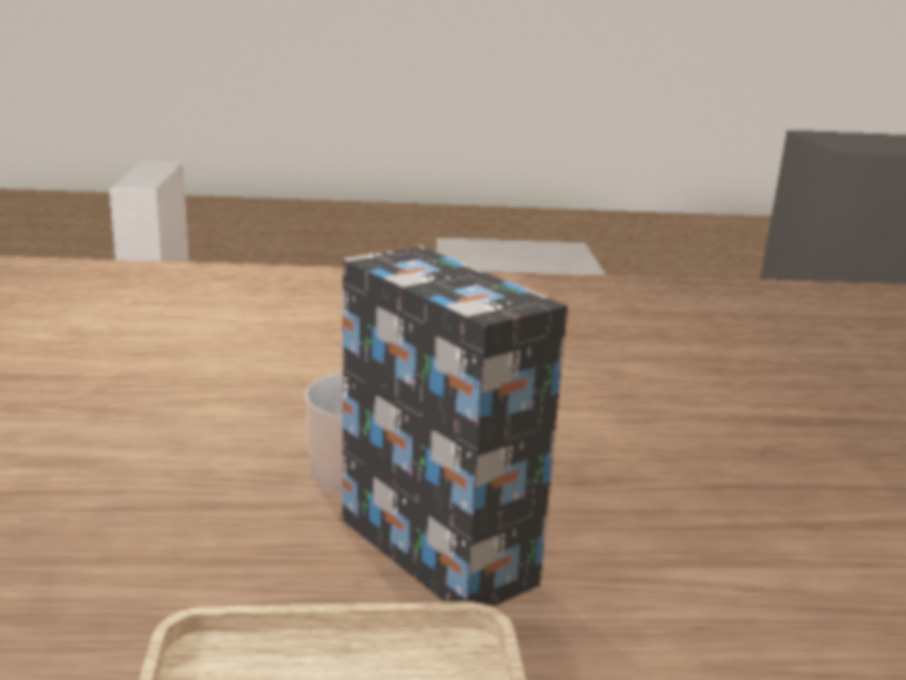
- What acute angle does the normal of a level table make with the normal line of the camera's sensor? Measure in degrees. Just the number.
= 69
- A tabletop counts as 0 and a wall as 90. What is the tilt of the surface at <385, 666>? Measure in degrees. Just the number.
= 0
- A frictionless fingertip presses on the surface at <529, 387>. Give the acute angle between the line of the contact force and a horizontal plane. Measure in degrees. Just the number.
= 0
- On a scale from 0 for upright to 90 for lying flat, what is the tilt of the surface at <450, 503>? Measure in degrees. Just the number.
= 0
